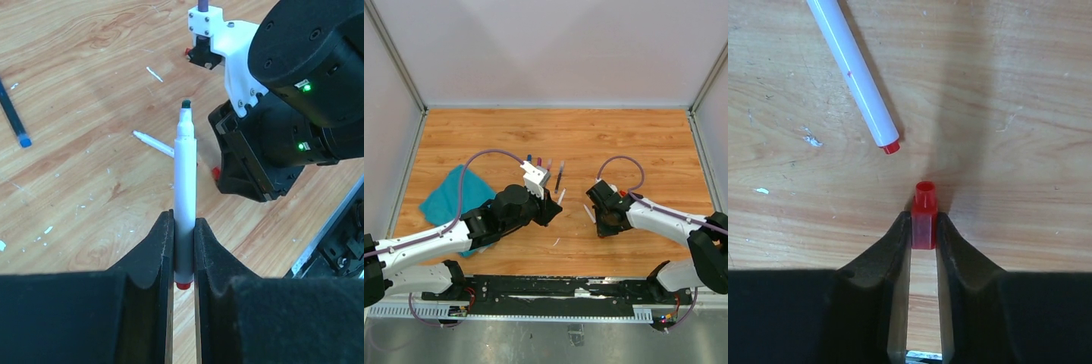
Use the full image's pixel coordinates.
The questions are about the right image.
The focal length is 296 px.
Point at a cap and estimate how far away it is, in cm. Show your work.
Pixel: (924, 216)
Endpoints: (924, 181), (924, 249)
Size in the image = 249 - 181 = 68 px
True size ≈ 3.4 cm
Depth = focal length × true size / size in the image = 296 × 3.4 / 68 = 14.8 cm
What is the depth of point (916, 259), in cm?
16.9
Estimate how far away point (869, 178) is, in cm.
14.1
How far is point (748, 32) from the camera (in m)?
0.109
